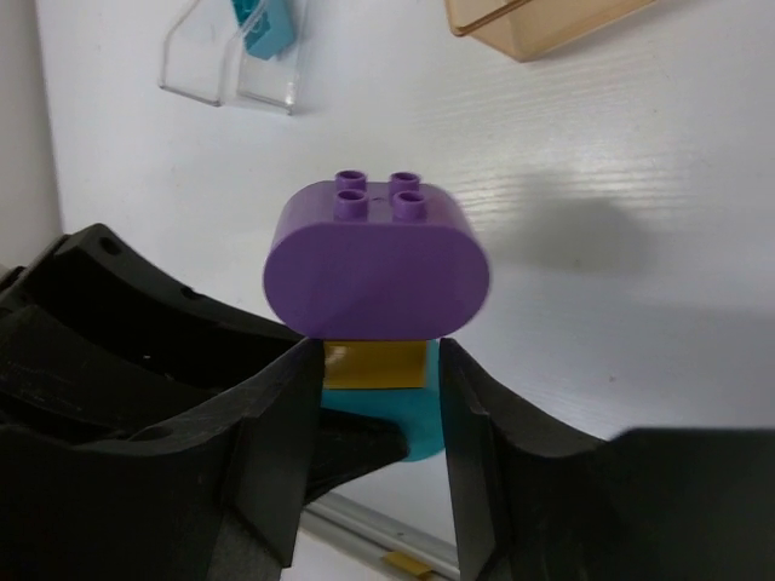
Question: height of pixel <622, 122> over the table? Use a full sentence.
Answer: Pixel <622, 122> is 0.0 cm above the table.

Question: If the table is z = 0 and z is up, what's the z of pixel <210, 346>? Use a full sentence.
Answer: Measured up from the table, pixel <210, 346> is at 15.7 cm.

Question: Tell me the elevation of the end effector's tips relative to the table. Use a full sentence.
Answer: To bring its tips level with the table, the hand must descend 14.0 cm.

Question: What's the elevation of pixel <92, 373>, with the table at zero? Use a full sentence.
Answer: Relative to the table, the height of pixel <92, 373> is 20.3 cm.

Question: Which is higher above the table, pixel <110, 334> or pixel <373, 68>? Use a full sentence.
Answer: Of pixel <110, 334> and pixel <373, 68>, pixel <110, 334> is higher.

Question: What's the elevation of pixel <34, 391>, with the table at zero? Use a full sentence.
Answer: Relative to the table, the height of pixel <34, 391> is 21.7 cm.

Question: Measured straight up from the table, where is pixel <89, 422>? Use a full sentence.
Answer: Pixel <89, 422> is 20.9 cm above the table.

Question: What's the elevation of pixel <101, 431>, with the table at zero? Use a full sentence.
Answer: Measured up from the table, pixel <101, 431> is at 20.6 cm.

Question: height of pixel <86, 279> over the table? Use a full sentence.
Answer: Relative to the table, the height of pixel <86, 279> is 18.8 cm.

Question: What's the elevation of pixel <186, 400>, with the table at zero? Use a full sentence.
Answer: Relative to the table, the height of pixel <186, 400> is 18.3 cm.

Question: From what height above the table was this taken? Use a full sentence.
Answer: The lens's height over the table is 25.3 cm.

